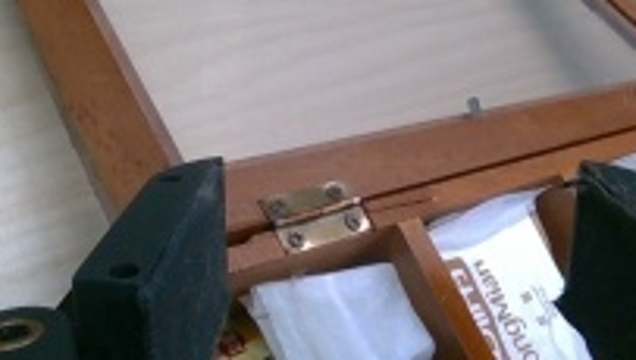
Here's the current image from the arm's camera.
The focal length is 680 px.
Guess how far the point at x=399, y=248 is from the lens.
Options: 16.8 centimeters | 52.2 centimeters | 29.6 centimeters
16.8 centimeters
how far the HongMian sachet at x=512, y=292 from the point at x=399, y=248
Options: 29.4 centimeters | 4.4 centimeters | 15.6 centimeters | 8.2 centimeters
4.4 centimeters
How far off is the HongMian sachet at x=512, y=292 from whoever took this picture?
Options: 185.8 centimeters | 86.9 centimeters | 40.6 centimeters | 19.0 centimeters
19.0 centimeters
